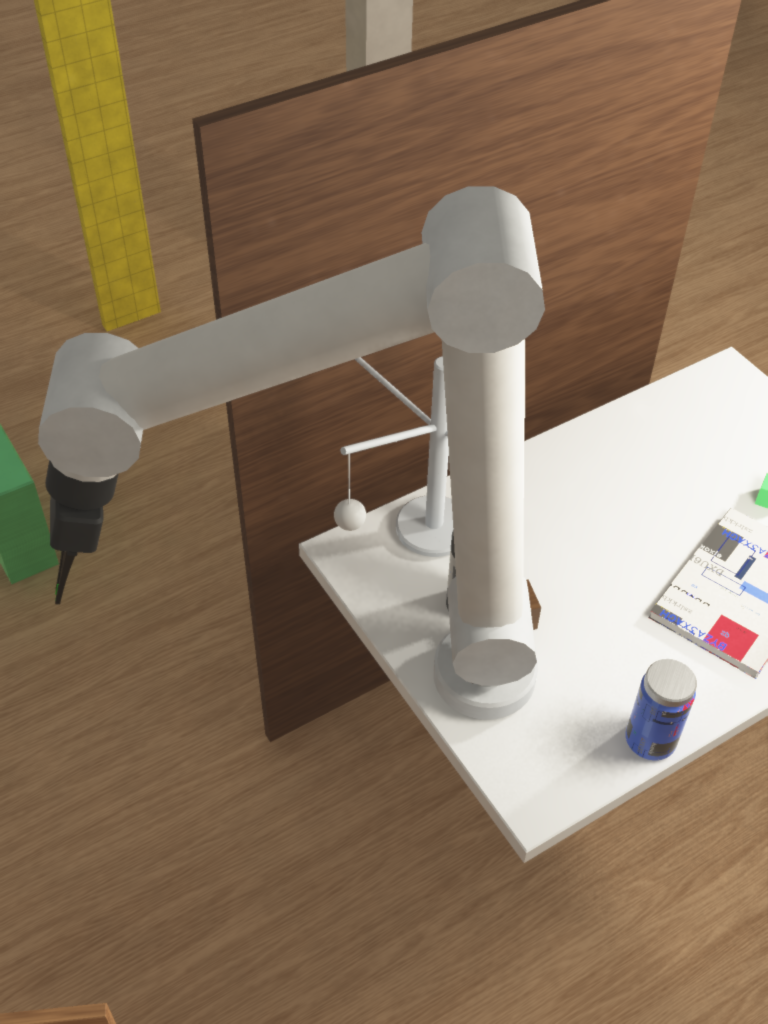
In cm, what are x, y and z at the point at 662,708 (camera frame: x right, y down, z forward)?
(31.6, 22.3, 138.4)

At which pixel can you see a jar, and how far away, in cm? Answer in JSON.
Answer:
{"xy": [661, 709], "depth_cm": 138.5}

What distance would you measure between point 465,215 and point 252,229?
0.511m

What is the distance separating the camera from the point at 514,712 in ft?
4.946

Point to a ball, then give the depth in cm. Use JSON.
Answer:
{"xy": [350, 514], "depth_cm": 150.1}

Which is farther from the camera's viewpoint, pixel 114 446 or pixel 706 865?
pixel 706 865

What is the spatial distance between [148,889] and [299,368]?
1.349 metres

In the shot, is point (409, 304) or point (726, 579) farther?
point (726, 579)

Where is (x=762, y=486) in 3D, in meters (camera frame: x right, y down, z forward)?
(0.533, -0.036, 1.720)

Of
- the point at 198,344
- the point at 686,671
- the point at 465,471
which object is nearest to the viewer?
the point at 198,344

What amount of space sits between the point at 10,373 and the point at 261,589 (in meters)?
1.339

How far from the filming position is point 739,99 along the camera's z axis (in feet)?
12.784

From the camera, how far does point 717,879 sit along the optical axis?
217.7 centimetres

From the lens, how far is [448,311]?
1027 millimetres

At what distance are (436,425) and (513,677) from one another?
12.98 inches

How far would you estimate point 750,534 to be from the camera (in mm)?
1686

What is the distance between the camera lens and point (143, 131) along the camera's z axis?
3.734m

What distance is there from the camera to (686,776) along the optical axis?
2.311m

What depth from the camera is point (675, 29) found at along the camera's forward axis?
1648 mm
